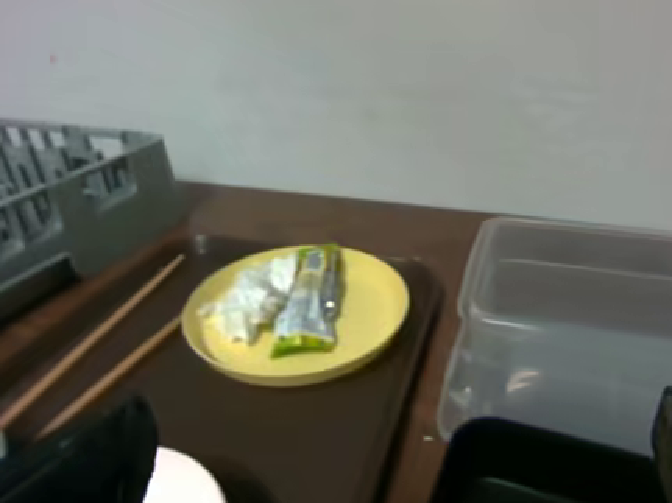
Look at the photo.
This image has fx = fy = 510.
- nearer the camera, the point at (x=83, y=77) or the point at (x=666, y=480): point at (x=666, y=480)
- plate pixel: (x=367, y=323)
